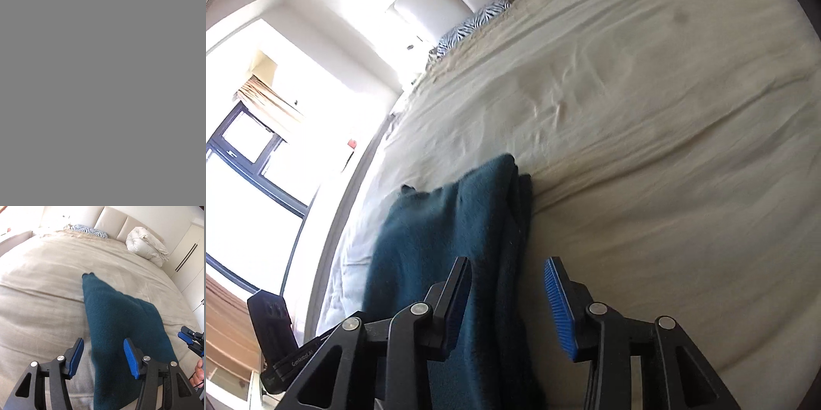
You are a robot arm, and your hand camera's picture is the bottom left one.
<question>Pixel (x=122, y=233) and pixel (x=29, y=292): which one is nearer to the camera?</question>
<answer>pixel (x=29, y=292)</answer>
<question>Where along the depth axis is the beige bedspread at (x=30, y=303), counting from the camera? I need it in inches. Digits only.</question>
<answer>7.4</answer>
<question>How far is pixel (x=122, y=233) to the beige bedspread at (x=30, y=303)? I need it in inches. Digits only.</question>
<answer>78.6</answer>
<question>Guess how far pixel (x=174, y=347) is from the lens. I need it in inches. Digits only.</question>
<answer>11.8</answer>
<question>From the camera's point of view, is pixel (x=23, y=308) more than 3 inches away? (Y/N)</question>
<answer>Y</answer>
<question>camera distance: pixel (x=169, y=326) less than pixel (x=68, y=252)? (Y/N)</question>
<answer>Y</answer>
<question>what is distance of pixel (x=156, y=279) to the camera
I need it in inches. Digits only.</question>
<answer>29.4</answer>
